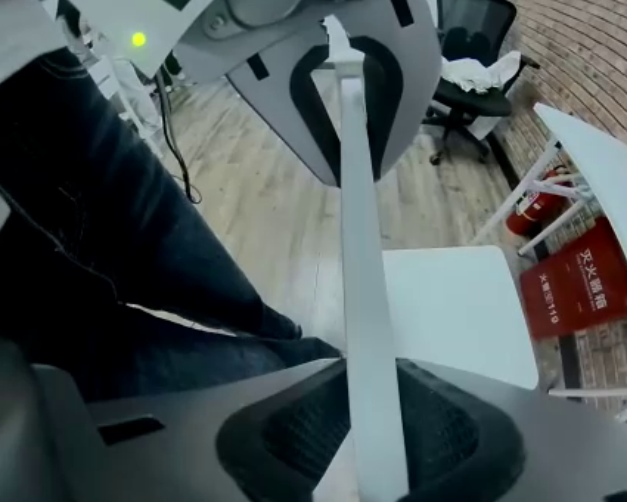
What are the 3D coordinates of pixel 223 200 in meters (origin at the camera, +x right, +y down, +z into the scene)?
(-0.523, -0.288, 1.302)

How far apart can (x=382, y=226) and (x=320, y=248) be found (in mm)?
322

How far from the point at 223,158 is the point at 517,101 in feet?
6.467

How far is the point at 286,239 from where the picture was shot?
3.619ft

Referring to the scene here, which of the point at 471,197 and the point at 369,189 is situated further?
the point at 471,197

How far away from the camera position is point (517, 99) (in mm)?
884

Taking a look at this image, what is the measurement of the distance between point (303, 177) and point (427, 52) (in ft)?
4.107

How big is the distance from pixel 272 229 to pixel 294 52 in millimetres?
1079

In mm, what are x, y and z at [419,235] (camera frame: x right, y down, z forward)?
(511, -78, 1005)

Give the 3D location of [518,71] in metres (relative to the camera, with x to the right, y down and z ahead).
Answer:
(1.025, -1.012, 0.689)

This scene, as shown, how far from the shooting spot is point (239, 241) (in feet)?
3.773

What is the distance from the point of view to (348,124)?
130 millimetres

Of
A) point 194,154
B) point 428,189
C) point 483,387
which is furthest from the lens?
point 194,154

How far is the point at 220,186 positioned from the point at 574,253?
69.96 inches

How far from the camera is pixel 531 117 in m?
0.785

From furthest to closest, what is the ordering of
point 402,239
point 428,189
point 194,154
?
point 194,154, point 428,189, point 402,239

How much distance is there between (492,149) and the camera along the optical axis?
1.207m

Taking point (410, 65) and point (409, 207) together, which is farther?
point (409, 207)

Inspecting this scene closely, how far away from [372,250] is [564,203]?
126.9cm

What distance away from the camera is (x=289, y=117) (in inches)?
4.42

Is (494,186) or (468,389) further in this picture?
(494,186)

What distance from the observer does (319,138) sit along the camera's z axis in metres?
0.121

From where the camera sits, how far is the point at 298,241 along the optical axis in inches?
42.82
